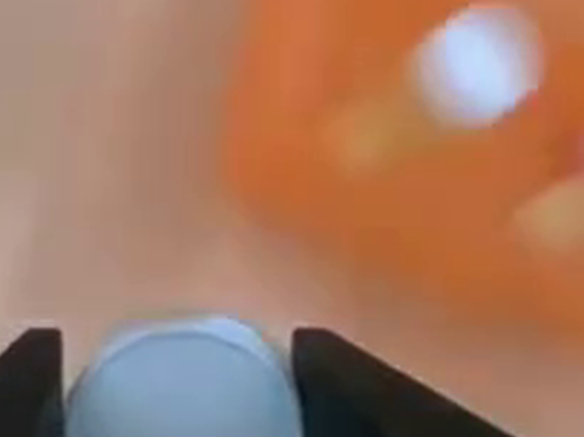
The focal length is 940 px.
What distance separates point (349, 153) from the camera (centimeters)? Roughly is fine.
29 cm
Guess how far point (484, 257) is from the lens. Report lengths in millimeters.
307 mm
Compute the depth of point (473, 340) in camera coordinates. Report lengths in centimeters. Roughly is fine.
30 cm
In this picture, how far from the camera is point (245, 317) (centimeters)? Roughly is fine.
26 cm
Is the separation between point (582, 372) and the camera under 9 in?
no
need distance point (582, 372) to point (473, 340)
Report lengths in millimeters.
42 mm
